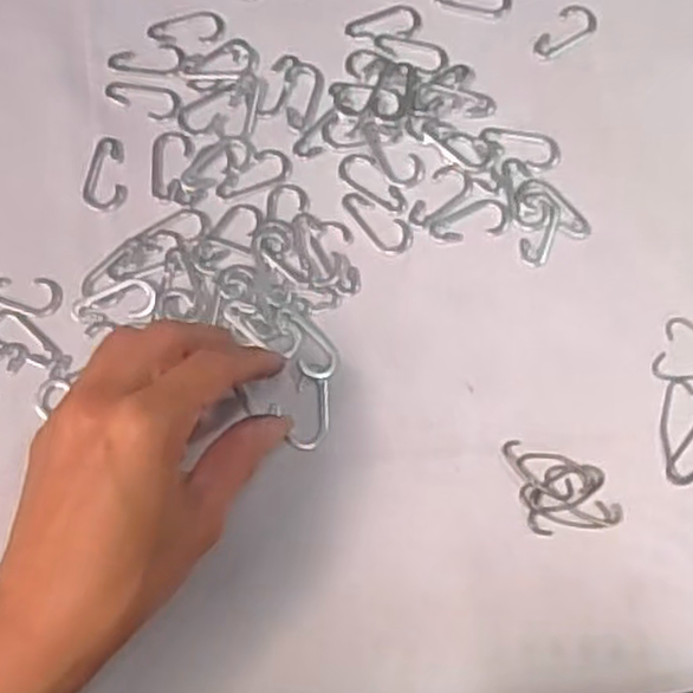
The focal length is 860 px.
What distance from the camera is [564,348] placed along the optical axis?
1.249 feet

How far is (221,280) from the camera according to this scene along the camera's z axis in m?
0.375

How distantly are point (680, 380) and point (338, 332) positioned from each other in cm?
14.6

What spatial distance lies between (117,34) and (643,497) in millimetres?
320

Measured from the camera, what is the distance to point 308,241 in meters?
0.386

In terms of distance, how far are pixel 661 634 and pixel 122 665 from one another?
0.208 metres

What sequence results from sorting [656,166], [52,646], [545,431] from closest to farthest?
[52,646]
[545,431]
[656,166]

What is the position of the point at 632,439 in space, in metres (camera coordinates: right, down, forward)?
(0.118, 0.039, 0.366)

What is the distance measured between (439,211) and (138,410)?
186 mm

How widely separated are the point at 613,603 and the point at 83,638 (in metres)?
0.204

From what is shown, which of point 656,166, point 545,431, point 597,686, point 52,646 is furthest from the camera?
point 656,166

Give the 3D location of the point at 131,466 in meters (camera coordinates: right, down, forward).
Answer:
(-0.067, 0.038, 0.263)

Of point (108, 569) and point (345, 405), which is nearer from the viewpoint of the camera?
point (108, 569)

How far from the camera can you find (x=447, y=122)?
413 mm

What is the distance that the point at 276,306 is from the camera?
37.3 cm

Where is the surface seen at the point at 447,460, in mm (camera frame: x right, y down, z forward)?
(41, 47, 357)

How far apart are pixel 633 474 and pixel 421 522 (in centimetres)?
9.0

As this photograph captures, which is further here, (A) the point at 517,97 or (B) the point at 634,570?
(A) the point at 517,97

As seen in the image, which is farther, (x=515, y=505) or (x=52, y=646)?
(x=515, y=505)

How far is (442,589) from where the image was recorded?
0.338 m

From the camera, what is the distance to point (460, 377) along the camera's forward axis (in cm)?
37.1

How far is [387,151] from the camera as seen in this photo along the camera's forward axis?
1.328ft

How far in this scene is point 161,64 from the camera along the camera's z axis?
41.5 centimetres
